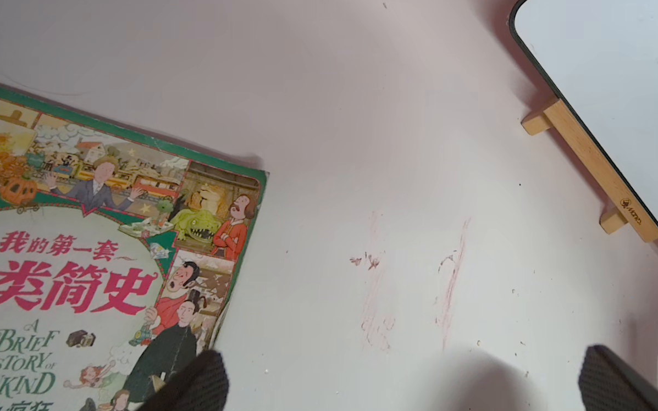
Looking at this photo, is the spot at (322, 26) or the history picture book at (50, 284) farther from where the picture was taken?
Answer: The spot at (322, 26) is deeper.
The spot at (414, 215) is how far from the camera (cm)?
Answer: Depth: 32.5 centimetres.
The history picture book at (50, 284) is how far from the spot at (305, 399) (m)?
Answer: Somewhere around 0.163 metres.
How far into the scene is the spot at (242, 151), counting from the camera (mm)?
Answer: 288 millimetres from the camera.
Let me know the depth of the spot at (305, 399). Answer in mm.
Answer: About 279 millimetres.
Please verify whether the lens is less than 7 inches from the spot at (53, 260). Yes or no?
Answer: no
